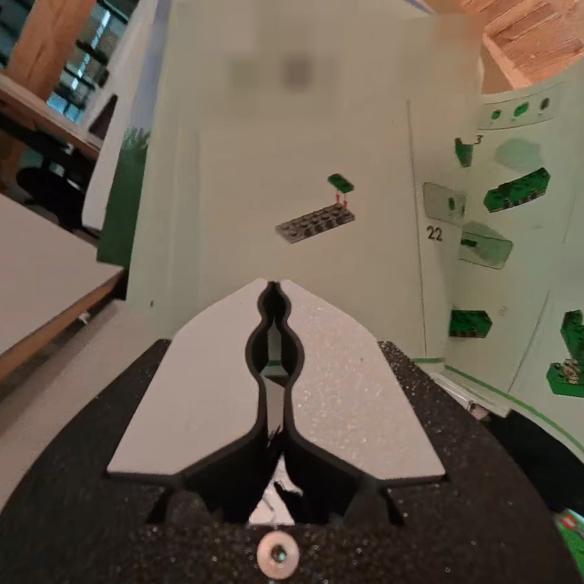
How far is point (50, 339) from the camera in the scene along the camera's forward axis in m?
0.28

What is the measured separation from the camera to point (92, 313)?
389 mm

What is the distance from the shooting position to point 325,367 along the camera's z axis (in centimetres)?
8.7

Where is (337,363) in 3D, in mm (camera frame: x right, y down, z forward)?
(11, 18, 89)

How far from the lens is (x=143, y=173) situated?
0.15m

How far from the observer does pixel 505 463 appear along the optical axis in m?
0.07

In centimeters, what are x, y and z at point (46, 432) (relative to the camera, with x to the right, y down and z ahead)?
(-16.3, 9.4, 22.1)

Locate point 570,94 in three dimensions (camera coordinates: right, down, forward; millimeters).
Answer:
(138, -98, 191)

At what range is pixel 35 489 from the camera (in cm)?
5.7

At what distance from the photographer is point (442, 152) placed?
19.7cm

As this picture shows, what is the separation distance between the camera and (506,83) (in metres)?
0.27

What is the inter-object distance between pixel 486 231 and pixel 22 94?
2.12m

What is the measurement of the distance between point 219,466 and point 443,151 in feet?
0.64

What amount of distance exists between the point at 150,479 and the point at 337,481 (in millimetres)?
34

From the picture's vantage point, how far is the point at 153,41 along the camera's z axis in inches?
6.27
